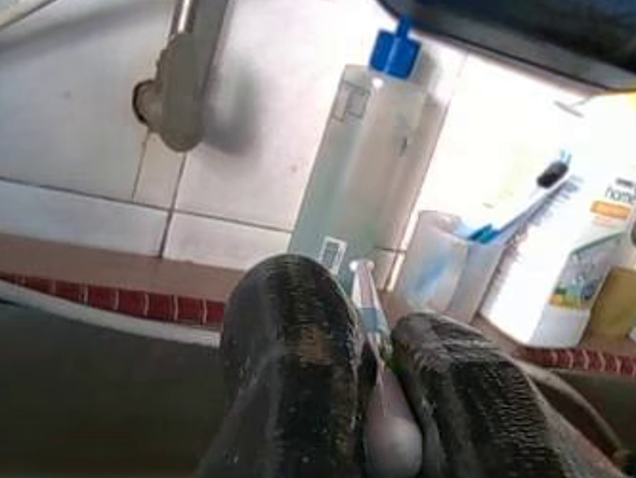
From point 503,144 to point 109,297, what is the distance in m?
0.344

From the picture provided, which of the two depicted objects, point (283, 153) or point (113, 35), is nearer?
point (113, 35)

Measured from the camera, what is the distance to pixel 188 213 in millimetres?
567

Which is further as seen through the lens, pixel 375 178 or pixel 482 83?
pixel 482 83

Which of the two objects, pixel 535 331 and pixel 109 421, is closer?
pixel 109 421

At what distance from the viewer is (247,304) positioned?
0.314ft

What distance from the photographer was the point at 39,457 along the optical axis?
0.486m

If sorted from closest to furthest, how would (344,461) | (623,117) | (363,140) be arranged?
1. (344,461)
2. (363,140)
3. (623,117)

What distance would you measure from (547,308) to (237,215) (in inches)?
10.36

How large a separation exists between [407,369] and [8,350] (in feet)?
1.378

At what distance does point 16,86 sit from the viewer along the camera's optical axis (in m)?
0.491

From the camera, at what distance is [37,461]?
487mm

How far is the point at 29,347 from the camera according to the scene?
457mm

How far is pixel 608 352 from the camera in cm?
69.4

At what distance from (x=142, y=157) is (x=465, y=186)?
269mm

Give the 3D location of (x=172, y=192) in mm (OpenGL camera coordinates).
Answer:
(-105, 34, -557)

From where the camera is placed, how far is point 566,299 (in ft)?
2.057

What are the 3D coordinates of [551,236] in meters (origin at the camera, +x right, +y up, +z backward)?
(0.187, 0.002, -0.618)

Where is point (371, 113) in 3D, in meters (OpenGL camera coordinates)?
(0.036, 0.085, -0.526)

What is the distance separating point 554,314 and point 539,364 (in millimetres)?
43

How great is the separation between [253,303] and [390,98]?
0.449m

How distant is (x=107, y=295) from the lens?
0.487 metres

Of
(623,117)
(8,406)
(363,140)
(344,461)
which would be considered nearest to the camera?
(344,461)
